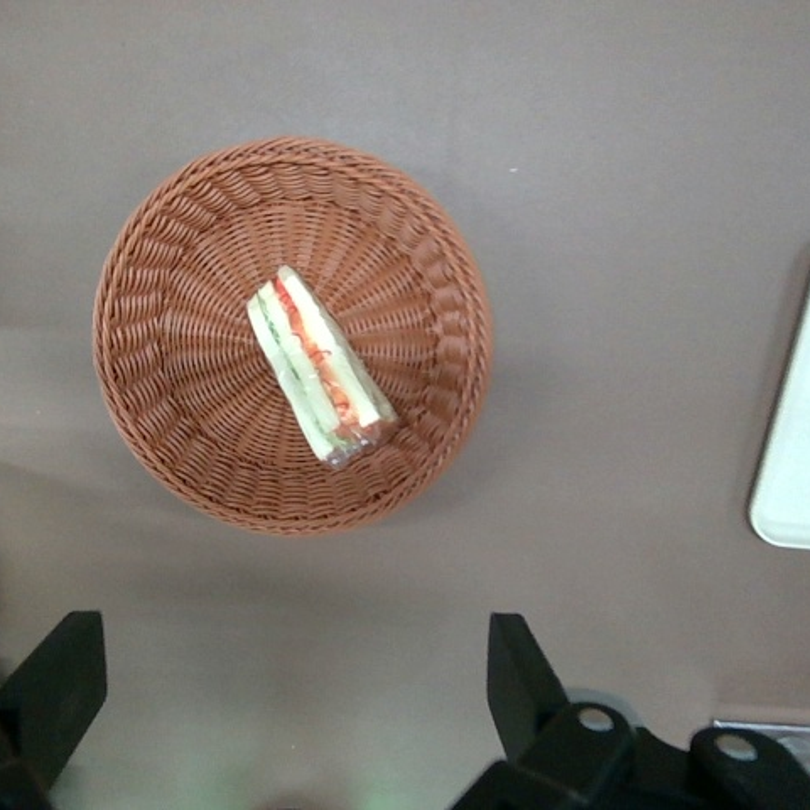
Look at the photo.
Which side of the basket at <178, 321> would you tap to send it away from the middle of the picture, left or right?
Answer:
right
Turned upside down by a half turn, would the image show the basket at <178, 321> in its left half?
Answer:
no
